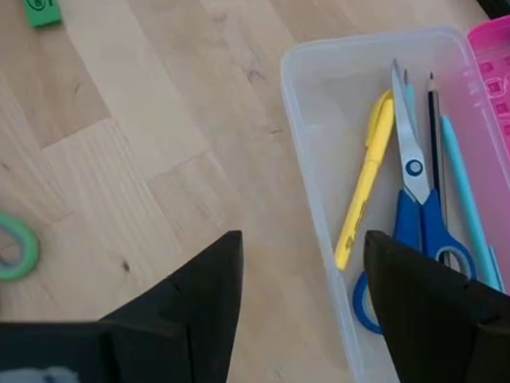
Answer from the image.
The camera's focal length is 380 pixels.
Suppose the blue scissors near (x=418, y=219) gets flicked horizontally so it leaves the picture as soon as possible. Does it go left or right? Right
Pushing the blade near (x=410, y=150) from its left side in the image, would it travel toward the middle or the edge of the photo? The edge
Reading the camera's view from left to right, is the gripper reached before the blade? Yes
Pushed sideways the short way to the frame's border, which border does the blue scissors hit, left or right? Right
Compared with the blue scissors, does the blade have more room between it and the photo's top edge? No
